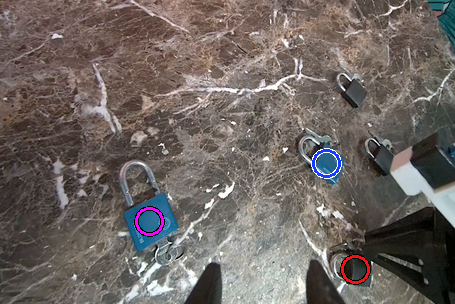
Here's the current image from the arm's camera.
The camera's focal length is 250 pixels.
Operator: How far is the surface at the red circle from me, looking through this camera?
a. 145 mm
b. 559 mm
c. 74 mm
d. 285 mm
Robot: d
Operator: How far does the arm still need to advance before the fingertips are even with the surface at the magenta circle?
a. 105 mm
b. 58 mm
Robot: a
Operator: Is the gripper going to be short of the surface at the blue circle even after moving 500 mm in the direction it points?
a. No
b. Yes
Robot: a
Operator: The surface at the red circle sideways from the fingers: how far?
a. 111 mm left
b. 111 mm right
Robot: b
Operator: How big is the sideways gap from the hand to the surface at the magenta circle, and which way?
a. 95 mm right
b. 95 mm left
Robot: b
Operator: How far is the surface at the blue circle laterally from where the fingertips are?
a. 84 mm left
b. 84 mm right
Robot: b
